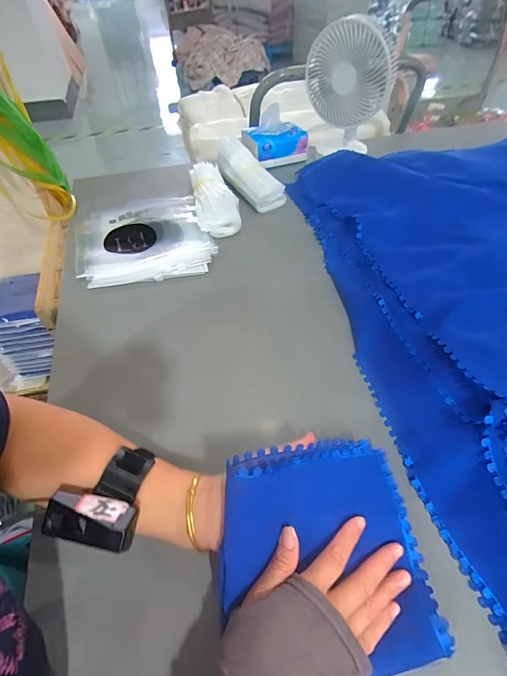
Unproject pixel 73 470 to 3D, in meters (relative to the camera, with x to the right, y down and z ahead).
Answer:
(-0.157, 0.116, 0.301)

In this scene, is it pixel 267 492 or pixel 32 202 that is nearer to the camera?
pixel 267 492

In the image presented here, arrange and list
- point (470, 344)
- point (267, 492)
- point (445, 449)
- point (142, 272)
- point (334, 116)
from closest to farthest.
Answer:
point (267, 492)
point (445, 449)
point (470, 344)
point (142, 272)
point (334, 116)

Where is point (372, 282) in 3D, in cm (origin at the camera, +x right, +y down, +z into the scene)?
(18.3, -8.6, 53.0)

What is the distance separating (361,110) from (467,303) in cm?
52.1

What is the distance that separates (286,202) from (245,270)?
0.225 m

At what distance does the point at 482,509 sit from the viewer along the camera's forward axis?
341 mm

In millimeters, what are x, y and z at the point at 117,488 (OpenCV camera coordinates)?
(-119, 132, 301)

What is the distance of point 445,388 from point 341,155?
0.574 meters

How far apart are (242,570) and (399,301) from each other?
0.389 m

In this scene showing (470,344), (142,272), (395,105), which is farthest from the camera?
(395,105)

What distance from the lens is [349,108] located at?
0.737 meters

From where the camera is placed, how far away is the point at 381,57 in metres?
0.669

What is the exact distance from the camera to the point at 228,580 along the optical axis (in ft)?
0.934

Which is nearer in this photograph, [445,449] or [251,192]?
[445,449]

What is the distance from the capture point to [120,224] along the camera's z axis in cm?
68.6

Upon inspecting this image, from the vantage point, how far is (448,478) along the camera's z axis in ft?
1.202

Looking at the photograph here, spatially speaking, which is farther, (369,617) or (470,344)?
(470,344)

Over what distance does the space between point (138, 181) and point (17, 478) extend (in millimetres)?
704

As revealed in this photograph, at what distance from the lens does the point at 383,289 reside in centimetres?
51.2

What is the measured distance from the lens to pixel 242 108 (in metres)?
1.284

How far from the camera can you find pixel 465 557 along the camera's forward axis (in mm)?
334

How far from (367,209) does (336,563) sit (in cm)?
55.5
